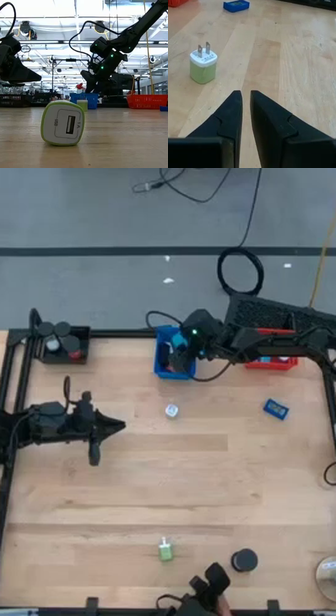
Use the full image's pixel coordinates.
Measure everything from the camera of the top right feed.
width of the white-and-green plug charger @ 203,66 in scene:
3 centimetres
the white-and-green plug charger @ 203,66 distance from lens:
23 centimetres
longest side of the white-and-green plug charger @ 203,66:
5 centimetres
